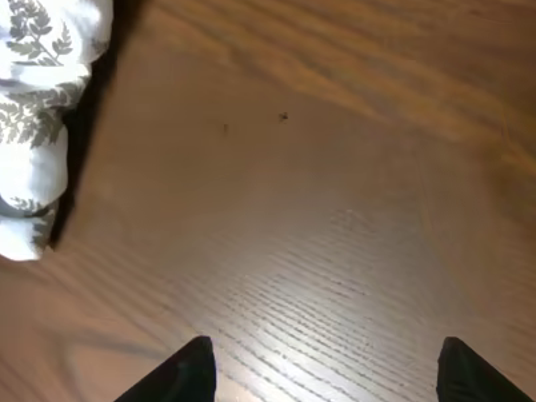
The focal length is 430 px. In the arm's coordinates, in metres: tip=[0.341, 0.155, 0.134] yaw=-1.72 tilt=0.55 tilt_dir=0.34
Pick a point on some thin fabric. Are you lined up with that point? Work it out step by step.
Thin fabric: pixel (6, 32)
Where the gripper would land: (400, 291)
Error right in the picture: about -0.237 m
Error up in the picture: about 0.155 m
Picture right, in the arm's axes = (cos(yaw), sin(yaw)) = (cos(-1.72), sin(-1.72)) = (-0.149, -0.989)
Picture up, in the arm's axes = (-sin(yaw), cos(yaw)) = (0.989, -0.149)
Move = error right * picture right + error up * picture up = -0.237 * (-0.149, -0.989) + 0.155 * (0.989, -0.149) = (0.189, 0.211) m
Target = tip + move = (0.341, 0.155) + (0.189, 0.211) = (0.530, 0.366) m
Distance to move = sqrt(0.189^2 + 0.211^2) = 0.283 m
Lined up (within 0.02 m)? 0.283 >= 0.02, so no
